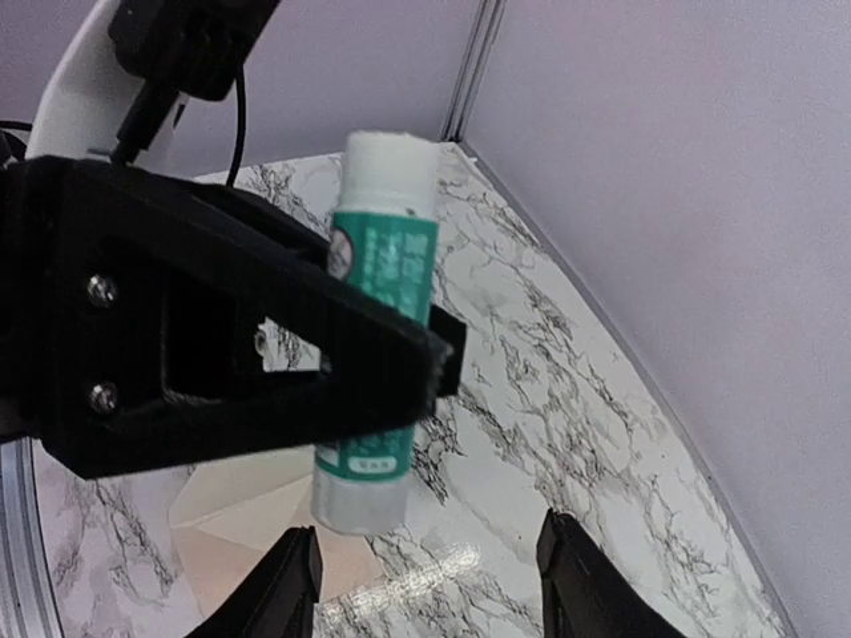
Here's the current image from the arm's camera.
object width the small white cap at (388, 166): 1.6 cm
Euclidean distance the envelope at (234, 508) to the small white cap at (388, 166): 38.4 cm
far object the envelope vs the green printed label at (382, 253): The envelope
